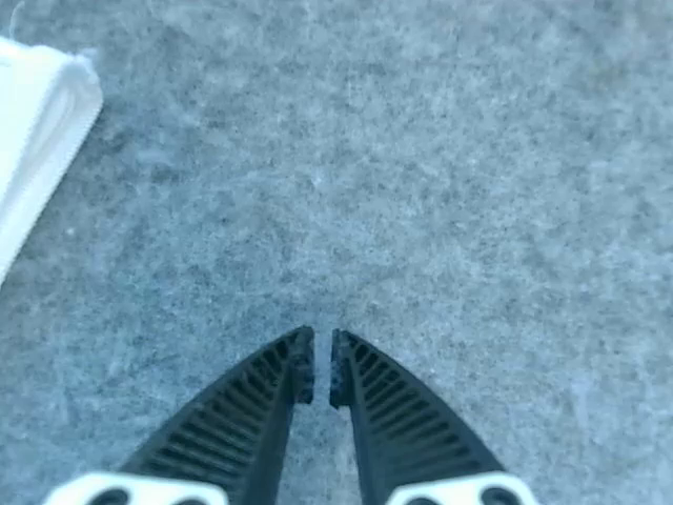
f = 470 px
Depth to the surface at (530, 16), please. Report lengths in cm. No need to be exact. 15
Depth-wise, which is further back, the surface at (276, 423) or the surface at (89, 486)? surface at (276, 423)
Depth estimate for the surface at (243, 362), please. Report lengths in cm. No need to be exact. 11
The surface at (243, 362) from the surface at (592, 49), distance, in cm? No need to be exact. 14
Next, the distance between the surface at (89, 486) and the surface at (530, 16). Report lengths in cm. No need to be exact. 16
